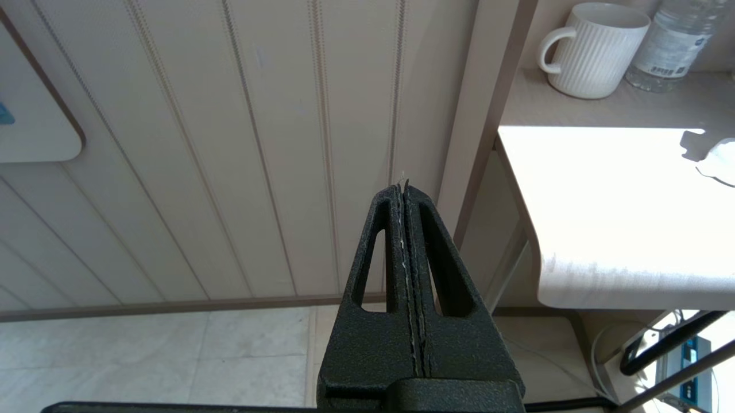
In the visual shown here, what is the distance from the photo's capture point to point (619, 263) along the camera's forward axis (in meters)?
0.35

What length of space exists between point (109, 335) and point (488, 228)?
3.501 feet

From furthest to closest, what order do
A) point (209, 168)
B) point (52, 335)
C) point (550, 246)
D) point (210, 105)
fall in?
point (52, 335) > point (209, 168) > point (210, 105) > point (550, 246)

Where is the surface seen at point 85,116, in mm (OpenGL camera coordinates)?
(-483, 165, -625)

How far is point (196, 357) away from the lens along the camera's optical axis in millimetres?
998

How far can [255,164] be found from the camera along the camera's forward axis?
2.347ft

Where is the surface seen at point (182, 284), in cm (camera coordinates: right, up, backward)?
(-50.5, -19.1, -100.2)

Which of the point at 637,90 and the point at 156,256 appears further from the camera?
the point at 156,256

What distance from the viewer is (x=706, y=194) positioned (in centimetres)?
39.3

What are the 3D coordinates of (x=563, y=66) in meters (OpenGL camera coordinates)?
(0.259, 0.199, -0.501)

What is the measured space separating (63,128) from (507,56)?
706mm

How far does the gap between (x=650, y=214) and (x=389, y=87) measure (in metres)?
0.40

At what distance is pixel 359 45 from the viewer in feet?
1.85

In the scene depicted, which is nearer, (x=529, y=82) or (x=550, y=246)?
(x=550, y=246)

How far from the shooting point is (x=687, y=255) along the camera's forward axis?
35.2 cm

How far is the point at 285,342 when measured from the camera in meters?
1.01

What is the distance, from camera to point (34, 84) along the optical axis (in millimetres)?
571

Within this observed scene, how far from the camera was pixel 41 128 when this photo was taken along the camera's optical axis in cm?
62.6

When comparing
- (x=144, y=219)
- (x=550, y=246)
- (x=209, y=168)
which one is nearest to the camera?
(x=550, y=246)

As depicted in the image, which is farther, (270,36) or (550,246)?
(270,36)

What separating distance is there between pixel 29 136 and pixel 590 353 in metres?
1.34

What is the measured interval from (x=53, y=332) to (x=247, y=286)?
0.59m

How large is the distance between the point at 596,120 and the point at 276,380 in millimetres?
897
